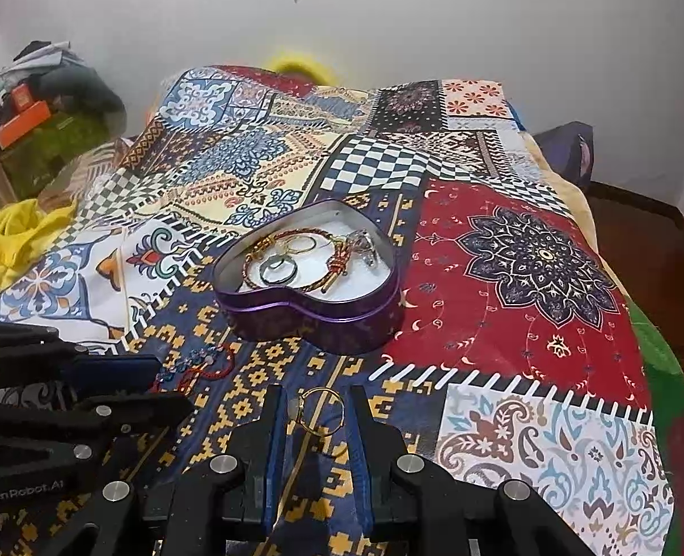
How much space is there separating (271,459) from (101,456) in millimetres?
77

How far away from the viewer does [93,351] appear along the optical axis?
168mm

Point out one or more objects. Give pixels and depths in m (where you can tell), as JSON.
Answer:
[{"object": "red cord bracelet", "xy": [207, 375]}, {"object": "bedspread", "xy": [520, 287], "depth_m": 0.184}, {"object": "thin gold ring", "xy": [319, 409]}, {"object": "purple heart-shaped tin", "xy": [310, 322], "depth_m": 0.162}]

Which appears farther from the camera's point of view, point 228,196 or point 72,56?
point 72,56

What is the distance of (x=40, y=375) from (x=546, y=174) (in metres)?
0.605

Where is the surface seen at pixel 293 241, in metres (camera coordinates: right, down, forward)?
(-0.029, -0.022, 0.211)

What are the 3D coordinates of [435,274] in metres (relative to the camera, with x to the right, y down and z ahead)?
(0.055, -0.003, 0.203)

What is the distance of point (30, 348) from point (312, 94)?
70.0 cm

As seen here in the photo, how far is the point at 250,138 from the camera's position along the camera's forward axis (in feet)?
1.214

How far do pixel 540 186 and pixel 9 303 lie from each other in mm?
529

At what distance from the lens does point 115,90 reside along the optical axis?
1.281 metres

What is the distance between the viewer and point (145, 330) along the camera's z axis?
0.639 ft

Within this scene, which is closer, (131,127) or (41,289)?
(41,289)

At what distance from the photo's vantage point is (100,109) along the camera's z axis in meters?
1.275

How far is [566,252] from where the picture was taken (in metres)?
0.210

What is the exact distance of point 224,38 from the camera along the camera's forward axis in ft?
3.729

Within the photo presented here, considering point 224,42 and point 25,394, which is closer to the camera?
point 25,394

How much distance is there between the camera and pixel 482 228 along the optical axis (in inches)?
8.92
